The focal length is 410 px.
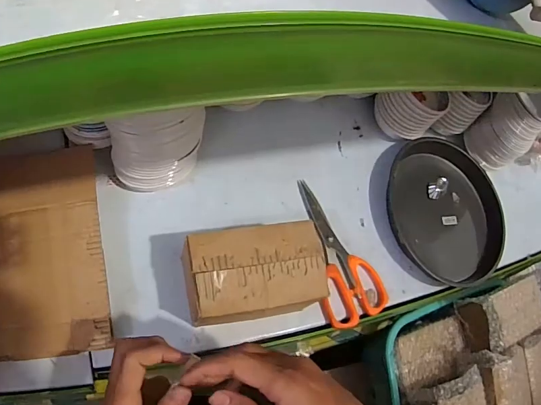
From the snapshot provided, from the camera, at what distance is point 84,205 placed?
41.4 cm

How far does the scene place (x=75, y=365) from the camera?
0.38 m

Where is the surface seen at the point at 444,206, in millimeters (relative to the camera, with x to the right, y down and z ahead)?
(263, 4, 580)

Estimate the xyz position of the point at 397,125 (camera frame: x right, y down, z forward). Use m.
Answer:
(0.190, -0.111, 0.580)

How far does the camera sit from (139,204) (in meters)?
0.46

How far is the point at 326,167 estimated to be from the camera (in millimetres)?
552

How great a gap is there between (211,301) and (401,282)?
0.898 feet

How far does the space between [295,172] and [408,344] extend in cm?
30.5

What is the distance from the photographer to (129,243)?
44.5 cm

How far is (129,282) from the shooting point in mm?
433

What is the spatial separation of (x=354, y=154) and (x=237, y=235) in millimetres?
256

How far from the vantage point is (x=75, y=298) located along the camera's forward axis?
0.38 meters

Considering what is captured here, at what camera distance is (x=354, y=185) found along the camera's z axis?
1.815 feet

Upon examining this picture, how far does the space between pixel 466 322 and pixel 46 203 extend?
620 millimetres

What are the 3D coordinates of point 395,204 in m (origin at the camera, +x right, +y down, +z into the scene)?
(0.178, 0.002, 0.562)

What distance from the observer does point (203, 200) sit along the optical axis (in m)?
0.49
